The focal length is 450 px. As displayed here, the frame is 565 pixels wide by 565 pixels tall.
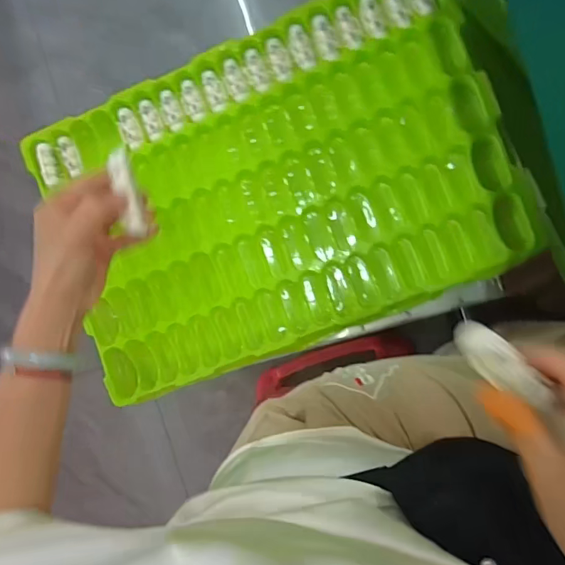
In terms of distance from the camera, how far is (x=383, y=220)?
0.59 metres

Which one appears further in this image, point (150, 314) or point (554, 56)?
point (150, 314)

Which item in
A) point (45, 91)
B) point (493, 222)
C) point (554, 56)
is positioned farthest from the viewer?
point (45, 91)

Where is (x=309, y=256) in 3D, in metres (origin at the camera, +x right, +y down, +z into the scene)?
(0.034, -0.029, 0.586)

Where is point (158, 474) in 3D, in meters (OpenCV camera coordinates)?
(-0.335, 0.521, 1.142)

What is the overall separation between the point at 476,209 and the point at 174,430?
0.92m

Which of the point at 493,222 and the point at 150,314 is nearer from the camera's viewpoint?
the point at 493,222

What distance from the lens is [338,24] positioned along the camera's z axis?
617 millimetres

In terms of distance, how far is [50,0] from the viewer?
4.320ft

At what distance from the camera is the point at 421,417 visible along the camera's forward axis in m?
0.39

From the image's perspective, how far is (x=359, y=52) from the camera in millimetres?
600

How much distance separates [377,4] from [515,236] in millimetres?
337

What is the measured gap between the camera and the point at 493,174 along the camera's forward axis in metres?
0.57

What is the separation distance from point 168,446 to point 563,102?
1100 mm

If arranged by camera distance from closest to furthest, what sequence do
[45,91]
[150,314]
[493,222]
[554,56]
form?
[554,56] < [493,222] < [150,314] < [45,91]

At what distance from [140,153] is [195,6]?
0.88 m

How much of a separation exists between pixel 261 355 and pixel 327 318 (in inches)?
3.87

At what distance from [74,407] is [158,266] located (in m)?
0.73

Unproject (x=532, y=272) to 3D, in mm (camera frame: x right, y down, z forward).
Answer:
(407, -11, 741)

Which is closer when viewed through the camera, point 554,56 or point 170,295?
point 554,56

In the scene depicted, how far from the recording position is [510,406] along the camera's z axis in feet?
0.83

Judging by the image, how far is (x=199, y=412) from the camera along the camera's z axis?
3.758 feet

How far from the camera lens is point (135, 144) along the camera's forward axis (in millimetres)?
636
